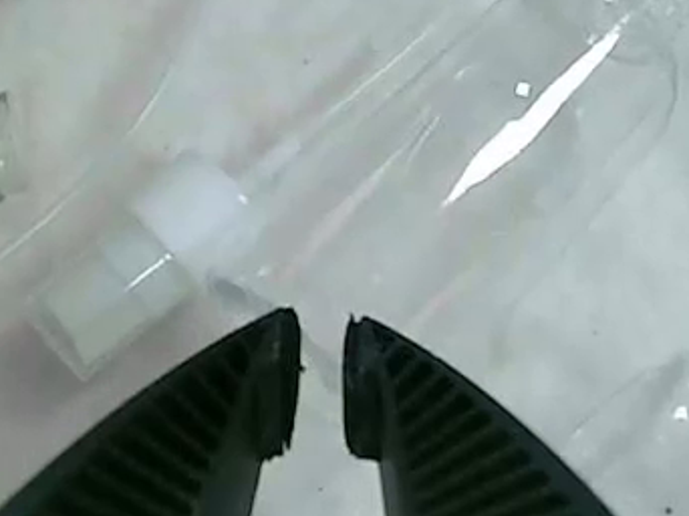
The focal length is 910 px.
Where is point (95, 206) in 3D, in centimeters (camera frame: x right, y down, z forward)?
(-4.9, -1.0, 18.0)

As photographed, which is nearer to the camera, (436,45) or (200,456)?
(200,456)

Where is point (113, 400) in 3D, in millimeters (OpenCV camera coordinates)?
(-43, 26, 170)

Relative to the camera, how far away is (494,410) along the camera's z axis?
115 mm

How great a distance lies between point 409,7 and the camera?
0.207 m

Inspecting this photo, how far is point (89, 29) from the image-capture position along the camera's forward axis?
19.2 cm

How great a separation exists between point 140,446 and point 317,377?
0.072m

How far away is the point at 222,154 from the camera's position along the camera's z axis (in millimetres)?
188

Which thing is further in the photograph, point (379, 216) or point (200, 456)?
point (379, 216)

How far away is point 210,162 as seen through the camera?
0.186 m

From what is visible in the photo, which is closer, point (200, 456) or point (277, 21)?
point (200, 456)

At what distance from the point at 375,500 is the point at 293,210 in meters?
0.059

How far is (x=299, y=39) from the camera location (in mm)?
199

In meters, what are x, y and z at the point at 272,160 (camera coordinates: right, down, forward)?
(-0.015, -0.020, 0.189)

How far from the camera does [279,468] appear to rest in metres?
0.171

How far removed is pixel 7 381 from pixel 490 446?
9.9cm

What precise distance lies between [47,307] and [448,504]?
0.323 ft

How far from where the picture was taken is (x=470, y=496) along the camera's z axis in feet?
0.325

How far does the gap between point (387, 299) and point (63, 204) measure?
2.64 inches

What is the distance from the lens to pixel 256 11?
0.200 m

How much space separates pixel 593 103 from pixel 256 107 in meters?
0.077
